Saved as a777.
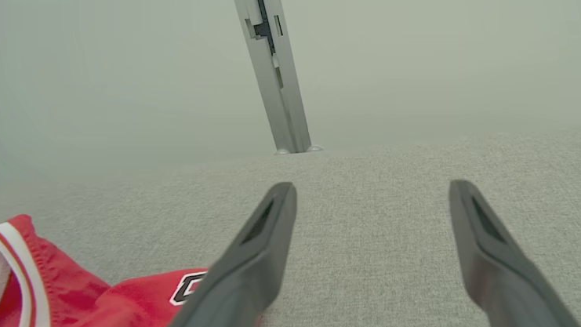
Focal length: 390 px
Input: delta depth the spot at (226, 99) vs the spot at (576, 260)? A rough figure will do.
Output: 56 cm
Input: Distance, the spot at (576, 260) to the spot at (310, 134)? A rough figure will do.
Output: 59 cm
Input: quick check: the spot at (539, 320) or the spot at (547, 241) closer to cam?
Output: the spot at (539, 320)
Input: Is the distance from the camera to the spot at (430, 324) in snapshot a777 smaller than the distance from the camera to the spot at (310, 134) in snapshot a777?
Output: yes
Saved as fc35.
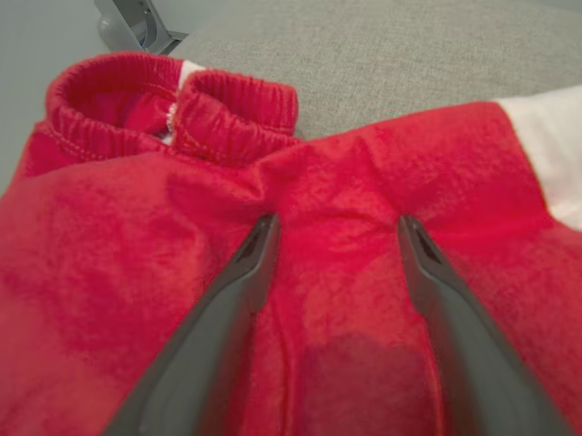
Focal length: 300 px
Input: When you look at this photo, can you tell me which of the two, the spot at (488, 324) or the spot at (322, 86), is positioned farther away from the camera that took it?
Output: the spot at (322, 86)
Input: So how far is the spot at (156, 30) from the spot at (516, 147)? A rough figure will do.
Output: 81 cm
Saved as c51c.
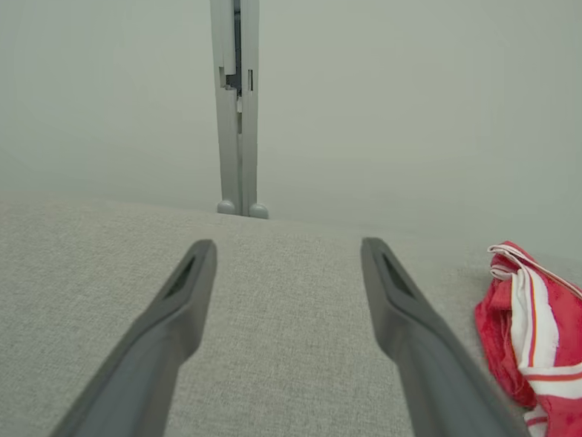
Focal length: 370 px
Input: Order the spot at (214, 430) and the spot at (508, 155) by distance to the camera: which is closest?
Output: the spot at (214, 430)
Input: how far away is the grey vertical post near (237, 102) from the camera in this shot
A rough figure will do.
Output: 67 cm
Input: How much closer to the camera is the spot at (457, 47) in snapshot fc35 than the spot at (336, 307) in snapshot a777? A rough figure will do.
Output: 10 cm
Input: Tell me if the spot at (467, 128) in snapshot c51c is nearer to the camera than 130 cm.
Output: yes
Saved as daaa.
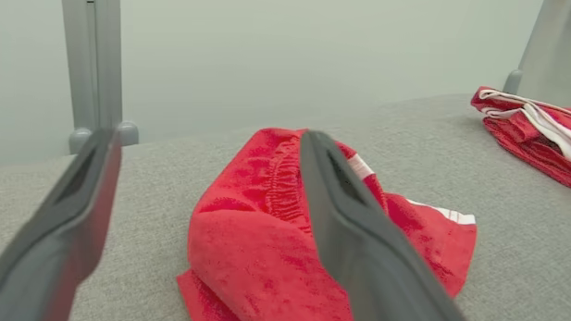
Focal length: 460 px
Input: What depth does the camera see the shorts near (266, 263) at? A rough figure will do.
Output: 21 cm
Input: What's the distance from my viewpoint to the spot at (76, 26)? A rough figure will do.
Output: 57 cm
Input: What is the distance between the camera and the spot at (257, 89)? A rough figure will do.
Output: 79 cm
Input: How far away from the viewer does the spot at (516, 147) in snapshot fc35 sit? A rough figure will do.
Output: 9 cm
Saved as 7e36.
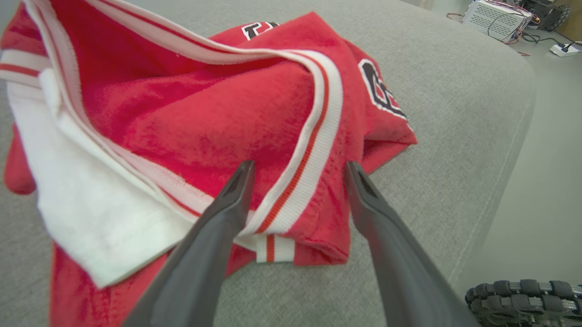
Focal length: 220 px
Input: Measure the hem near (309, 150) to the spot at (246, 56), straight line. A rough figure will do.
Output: 6 cm
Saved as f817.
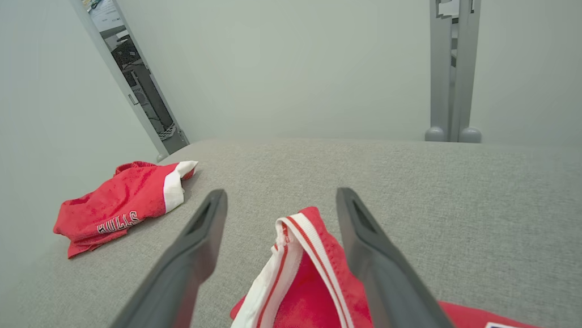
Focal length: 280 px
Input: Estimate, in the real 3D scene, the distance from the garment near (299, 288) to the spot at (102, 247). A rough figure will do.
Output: 33 cm
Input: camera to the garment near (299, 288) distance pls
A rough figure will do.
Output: 19 cm
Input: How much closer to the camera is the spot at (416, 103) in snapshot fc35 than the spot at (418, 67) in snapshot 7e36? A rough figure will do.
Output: 11 cm
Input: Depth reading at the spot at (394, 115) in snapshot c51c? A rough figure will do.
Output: 63 cm
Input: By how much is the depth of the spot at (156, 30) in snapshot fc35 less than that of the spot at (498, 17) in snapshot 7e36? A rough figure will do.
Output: 45 cm
